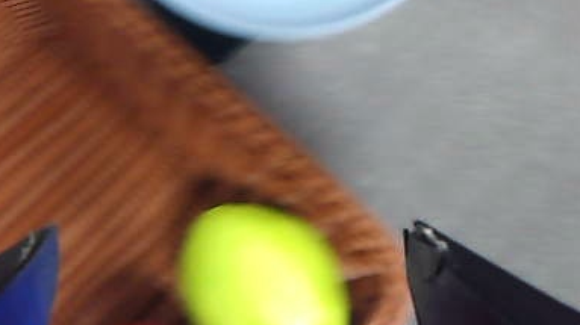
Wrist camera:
Does reaching the green apple at pixel column 261, row 281 mean moving the hand left or right?

right

How far does the TCP still need to travel forward to reach the level of the green apple at pixel column 261, row 281, in mm? Just the number.

141

The brown wicker basket at pixel column 29, row 103, relative to the gripper: left side or right side?

left

How far is the brown wicker basket at pixel column 29, row 103 beyond where the jaws currently end, along the gripper axis, in mm? Just the number.

277

In the wrist cam, what up/down offset separates the end effector's pointing axis from the green apple at pixel column 261, row 281, in mm?

down by 105

